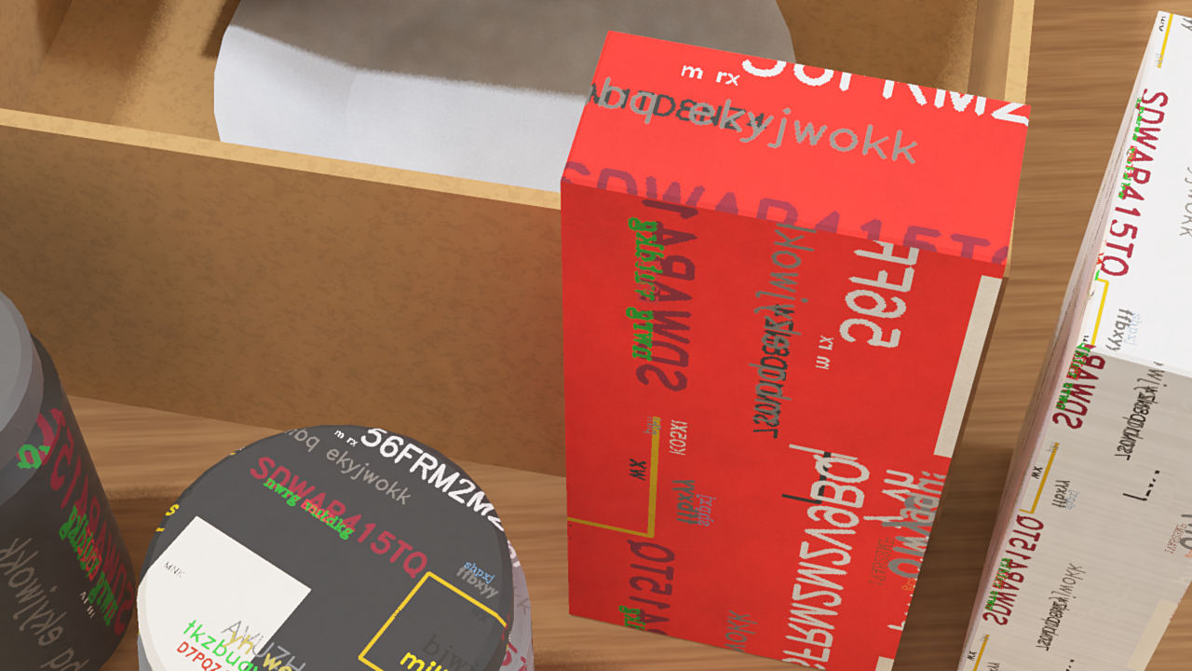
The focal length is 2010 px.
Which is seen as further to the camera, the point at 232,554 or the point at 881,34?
the point at 881,34

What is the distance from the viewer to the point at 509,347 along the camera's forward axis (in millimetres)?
511

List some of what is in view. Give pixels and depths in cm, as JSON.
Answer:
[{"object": "box", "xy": [770, 341], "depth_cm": 41.1}]

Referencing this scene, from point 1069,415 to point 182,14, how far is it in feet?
1.205

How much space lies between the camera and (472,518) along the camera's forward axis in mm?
407

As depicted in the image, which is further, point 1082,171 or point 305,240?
point 1082,171

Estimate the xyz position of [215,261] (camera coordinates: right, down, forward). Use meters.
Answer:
(-0.095, -0.019, 0.504)

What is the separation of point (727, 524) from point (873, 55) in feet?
0.732

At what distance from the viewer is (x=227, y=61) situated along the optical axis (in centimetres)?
61.5

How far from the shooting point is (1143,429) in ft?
1.267

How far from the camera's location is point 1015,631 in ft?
1.521

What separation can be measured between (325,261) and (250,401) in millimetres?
78

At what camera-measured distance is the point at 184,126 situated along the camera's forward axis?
62.7cm

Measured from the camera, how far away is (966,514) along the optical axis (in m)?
0.552

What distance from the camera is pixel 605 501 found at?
1.577 feet

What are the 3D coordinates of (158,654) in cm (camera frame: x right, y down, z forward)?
(-8.5, 6.2, 38.9)

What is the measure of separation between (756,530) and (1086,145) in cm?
21.8

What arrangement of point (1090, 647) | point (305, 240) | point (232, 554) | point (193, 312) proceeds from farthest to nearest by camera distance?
point (193, 312) > point (305, 240) > point (1090, 647) > point (232, 554)
